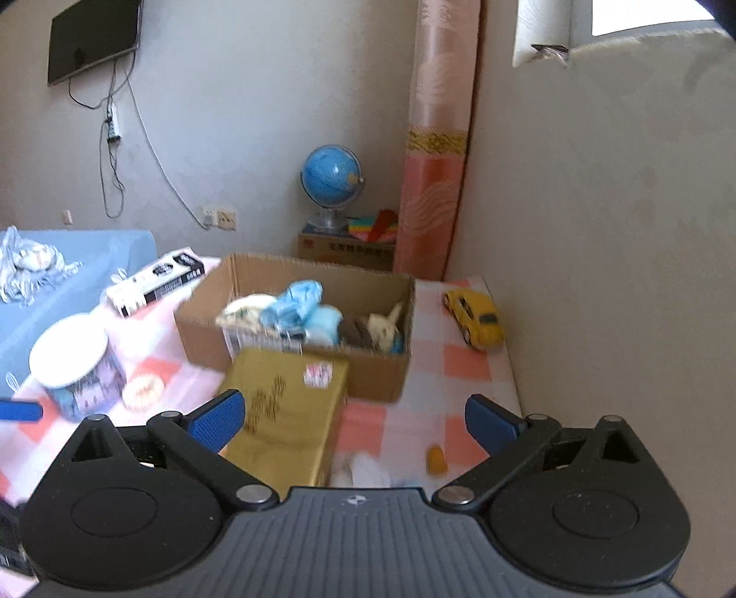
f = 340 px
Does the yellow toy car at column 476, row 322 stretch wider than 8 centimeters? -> No
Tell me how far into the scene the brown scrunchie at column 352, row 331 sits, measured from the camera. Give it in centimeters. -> The depth is 34.1 centimeters.
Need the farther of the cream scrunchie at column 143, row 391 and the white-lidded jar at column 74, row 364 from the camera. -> The cream scrunchie, by depth.
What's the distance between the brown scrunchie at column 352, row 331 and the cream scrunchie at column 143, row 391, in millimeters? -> approx 225 millimeters
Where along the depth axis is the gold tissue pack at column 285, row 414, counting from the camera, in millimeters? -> I'd say 229 millimeters.
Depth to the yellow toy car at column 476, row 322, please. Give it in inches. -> The yellow toy car at column 476, row 322 sits about 15.3 inches away.
